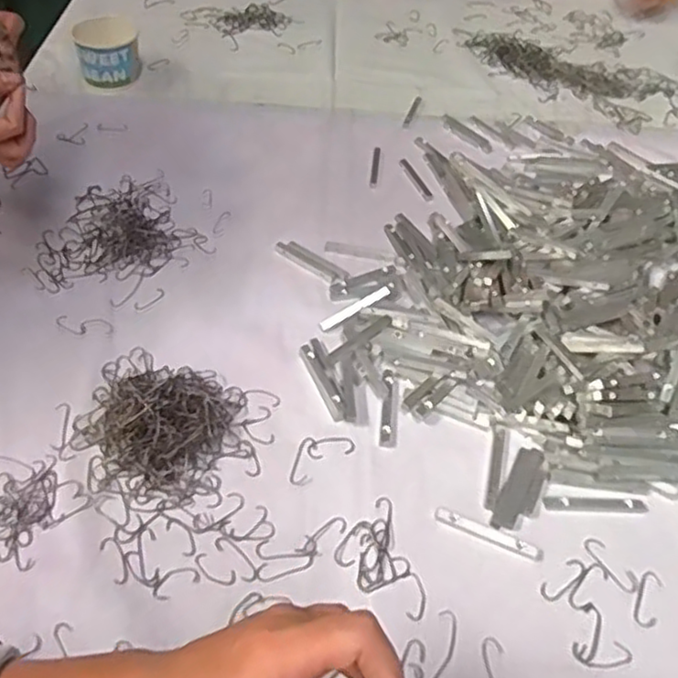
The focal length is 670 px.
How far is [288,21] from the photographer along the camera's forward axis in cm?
108.3

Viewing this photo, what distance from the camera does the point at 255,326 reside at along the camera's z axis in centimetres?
65.4

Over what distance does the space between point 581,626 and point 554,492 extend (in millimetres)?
98

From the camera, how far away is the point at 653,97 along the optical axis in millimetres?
1002

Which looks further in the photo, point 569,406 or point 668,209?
point 668,209

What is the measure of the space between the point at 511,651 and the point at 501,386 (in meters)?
0.211

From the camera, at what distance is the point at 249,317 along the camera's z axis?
66.0cm

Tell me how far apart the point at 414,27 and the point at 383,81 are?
0.674 feet

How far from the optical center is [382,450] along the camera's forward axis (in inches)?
23.46

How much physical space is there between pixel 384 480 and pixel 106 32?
2.314 ft

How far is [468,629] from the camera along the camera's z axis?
51.7 cm

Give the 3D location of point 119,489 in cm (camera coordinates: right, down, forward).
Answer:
(-17.9, 11.9, 54.9)

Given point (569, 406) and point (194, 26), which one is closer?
point (569, 406)

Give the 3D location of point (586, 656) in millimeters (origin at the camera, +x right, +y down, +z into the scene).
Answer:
(166, 212, 516)

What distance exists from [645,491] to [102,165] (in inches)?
26.16

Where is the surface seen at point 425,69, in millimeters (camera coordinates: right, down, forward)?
(134, -424, 1019)

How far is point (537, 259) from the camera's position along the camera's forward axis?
742 millimetres

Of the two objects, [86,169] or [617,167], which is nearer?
[86,169]

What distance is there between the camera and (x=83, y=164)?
0.795 metres

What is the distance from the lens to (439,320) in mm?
665

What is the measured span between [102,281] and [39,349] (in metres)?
0.098

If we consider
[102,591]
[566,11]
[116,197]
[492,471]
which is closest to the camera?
[102,591]

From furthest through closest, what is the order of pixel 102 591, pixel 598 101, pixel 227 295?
pixel 598 101, pixel 227 295, pixel 102 591
